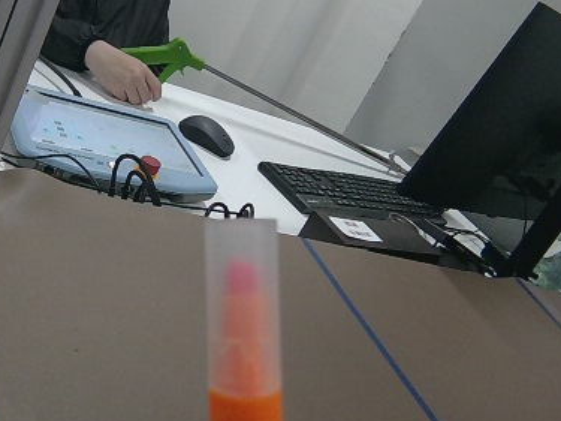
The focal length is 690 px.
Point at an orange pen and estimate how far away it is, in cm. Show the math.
Position in the image: (243, 247)
Edges: (209, 373), (278, 372)
Size in the image = sqrt((278 - 209)^2 + (373 - 372)^2) = 69 px
Real size: about 1.4 cm
Depth = focal length * real size / size in the image = 690 * 1.4 / 69 = 14.0 cm
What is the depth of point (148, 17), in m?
1.60
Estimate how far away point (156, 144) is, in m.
1.05
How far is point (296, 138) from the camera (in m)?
1.49
